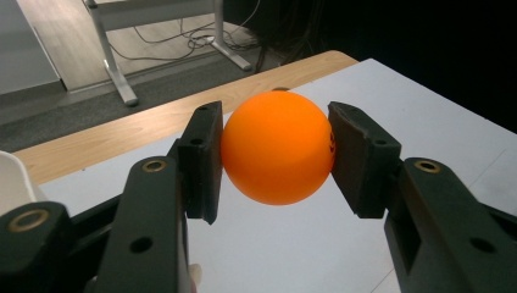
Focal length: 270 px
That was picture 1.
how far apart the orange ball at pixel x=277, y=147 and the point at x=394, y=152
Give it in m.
0.037 m

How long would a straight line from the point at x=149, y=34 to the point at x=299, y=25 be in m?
1.248 m

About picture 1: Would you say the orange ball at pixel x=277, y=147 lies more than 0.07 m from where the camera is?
yep

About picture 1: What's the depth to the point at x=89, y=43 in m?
1.979 m

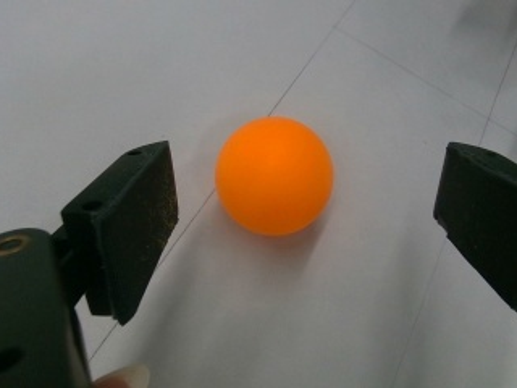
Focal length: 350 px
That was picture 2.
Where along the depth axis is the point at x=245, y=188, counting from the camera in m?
0.107 m

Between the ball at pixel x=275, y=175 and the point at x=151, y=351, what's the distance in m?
0.070 m

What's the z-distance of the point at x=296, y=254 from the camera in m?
0.133 m

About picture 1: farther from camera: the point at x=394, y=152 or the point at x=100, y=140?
the point at x=100, y=140

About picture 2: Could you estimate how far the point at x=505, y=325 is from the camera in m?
0.132 m

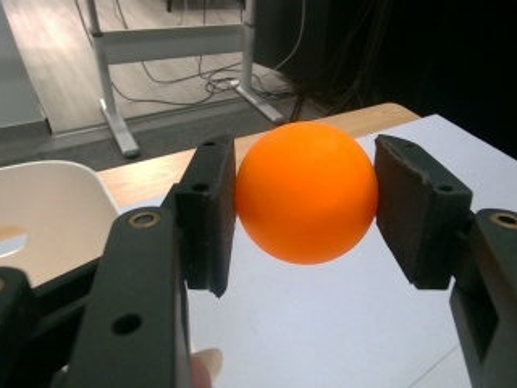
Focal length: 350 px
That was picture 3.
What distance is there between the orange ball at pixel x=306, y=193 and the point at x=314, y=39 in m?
1.953 m

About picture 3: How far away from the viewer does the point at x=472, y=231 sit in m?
0.073 m

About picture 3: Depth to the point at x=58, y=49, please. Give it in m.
2.492 m

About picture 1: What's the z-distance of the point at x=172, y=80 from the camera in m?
1.725 m

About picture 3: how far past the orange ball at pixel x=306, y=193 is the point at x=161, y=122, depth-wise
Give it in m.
1.777 m

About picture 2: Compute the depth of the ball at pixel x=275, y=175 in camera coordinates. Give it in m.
0.103 m

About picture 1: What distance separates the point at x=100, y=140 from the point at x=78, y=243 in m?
0.382 m

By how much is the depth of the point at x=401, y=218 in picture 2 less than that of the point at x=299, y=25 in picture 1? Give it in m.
1.565 m

